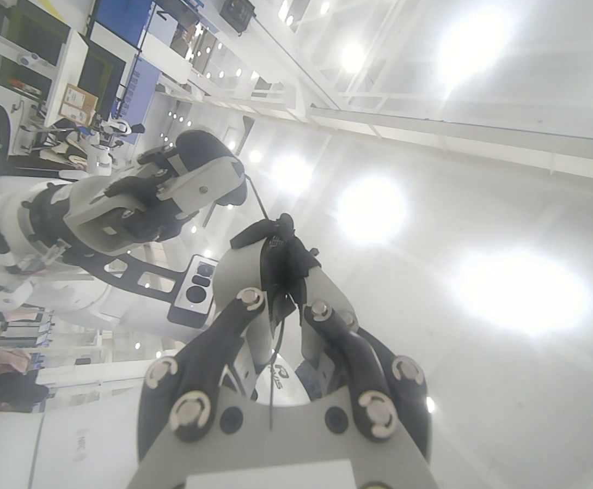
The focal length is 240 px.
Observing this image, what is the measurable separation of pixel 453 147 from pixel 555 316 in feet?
6.16

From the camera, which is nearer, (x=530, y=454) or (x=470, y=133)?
(x=530, y=454)

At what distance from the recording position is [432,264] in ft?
9.08

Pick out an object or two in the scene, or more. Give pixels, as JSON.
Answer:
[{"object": "strand", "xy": [258, 199]}]

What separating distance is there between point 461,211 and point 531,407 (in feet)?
5.93

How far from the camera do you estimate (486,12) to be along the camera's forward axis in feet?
8.84

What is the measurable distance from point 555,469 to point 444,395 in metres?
0.78

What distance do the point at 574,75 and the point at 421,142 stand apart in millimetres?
1251

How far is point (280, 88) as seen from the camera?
16.579 feet

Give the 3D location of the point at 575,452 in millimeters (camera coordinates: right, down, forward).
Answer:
(2020, 1508, 1803)

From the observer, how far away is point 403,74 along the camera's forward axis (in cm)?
336.4

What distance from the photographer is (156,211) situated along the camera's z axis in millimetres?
152

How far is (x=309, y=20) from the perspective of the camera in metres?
4.73

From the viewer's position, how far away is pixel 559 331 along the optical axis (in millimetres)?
1974

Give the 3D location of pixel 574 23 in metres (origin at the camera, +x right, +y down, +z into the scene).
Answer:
(2.375, -1.887, 2.163)

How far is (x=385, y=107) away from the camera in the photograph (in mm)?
3528

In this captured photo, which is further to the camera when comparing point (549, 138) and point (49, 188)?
point (549, 138)

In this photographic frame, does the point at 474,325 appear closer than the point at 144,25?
Yes
